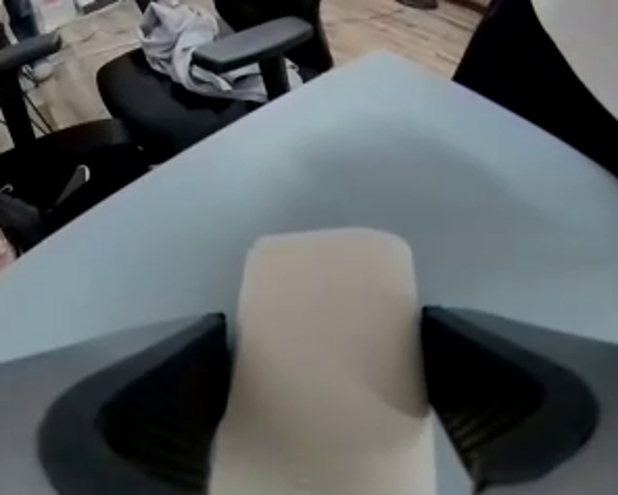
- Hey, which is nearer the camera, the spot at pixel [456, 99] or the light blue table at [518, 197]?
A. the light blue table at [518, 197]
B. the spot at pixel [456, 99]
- A
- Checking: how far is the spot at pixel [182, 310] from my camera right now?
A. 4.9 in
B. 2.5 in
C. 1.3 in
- A
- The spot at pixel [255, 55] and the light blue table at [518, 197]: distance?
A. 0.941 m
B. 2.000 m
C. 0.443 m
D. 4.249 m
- C
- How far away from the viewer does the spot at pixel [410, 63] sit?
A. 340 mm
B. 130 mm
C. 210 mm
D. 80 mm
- C
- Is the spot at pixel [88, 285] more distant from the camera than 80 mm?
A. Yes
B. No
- A
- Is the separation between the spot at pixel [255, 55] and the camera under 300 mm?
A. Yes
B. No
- B
